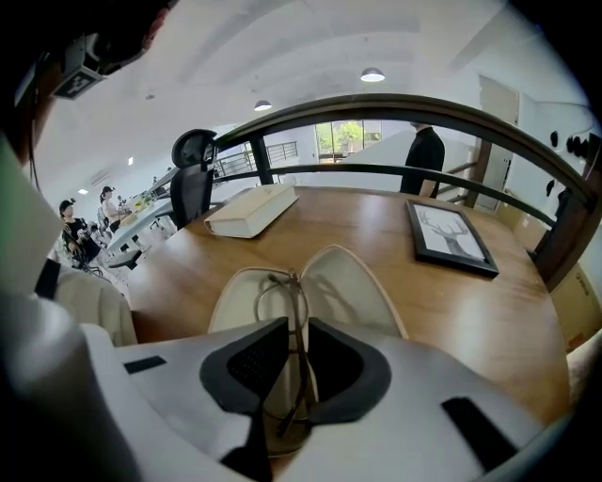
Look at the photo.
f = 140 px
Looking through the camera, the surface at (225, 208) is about 0.337 m away.
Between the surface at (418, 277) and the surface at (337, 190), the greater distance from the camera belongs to the surface at (337, 190).
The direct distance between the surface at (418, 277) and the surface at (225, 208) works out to 0.419 m.
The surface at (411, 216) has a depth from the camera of 0.243 m.
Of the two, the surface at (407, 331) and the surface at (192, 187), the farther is the surface at (192, 187).
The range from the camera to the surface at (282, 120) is 0.413 m.
